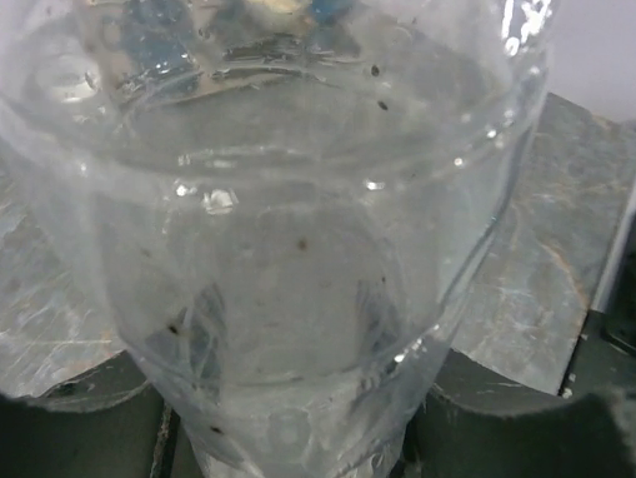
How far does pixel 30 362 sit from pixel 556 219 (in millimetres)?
510

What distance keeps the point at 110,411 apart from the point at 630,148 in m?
0.720

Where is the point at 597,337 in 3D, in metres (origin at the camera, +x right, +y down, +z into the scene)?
(0.249, 0.087, 0.442)

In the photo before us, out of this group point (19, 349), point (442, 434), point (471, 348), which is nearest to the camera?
point (442, 434)

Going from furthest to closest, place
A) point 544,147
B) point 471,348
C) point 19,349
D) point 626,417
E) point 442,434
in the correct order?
1. point 544,147
2. point 471,348
3. point 19,349
4. point 442,434
5. point 626,417

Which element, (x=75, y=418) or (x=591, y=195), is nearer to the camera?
(x=75, y=418)

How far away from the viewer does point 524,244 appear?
0.498 m

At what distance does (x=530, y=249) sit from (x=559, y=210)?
76 millimetres

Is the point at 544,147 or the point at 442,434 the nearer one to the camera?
the point at 442,434

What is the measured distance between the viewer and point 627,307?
459mm

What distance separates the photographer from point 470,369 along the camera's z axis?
0.284 ft

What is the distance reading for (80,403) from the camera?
0.067 metres

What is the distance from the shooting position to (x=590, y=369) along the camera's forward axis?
421mm

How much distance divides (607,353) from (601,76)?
1.400 ft

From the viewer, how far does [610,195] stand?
1.855 ft

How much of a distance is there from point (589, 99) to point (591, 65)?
0.050 metres

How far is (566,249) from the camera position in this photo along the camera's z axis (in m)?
0.503

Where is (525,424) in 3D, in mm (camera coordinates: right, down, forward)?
(18, 16, 43)

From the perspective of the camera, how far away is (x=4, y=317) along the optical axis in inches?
14.37

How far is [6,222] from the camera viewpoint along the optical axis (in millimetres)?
415

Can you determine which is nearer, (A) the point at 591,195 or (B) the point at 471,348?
(B) the point at 471,348

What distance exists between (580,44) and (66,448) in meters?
0.777

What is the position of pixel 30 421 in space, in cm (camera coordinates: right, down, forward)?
(-2.5, 1.6, 4.2)
